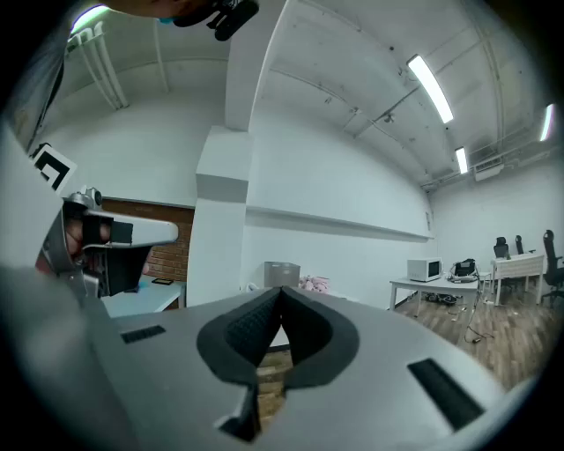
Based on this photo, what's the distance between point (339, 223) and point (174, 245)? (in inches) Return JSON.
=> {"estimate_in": 71.4}
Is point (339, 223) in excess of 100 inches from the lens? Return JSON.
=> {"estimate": false}
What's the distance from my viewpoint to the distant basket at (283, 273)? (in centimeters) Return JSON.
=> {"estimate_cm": 91.2}
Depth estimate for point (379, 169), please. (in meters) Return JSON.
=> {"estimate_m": 1.964}
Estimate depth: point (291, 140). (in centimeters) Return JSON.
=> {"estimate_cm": 140.3}
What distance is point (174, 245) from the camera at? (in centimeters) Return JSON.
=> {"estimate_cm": 99.0}
